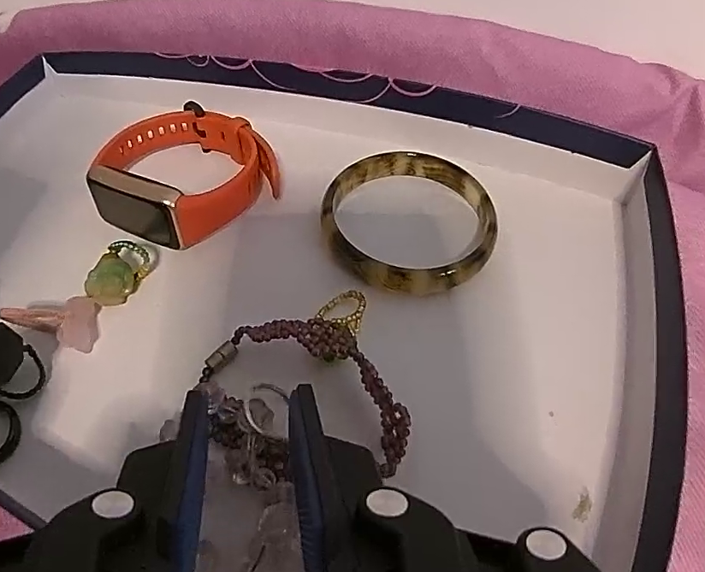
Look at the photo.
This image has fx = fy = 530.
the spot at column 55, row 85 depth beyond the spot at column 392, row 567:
16.8 cm
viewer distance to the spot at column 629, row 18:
20.9 cm
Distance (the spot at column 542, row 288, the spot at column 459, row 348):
3.9 cm
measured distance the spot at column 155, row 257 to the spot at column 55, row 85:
14.6 cm
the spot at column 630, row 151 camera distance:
17.7 cm
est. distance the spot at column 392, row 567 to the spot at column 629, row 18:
25.7 cm
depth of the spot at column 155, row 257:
17.6 cm
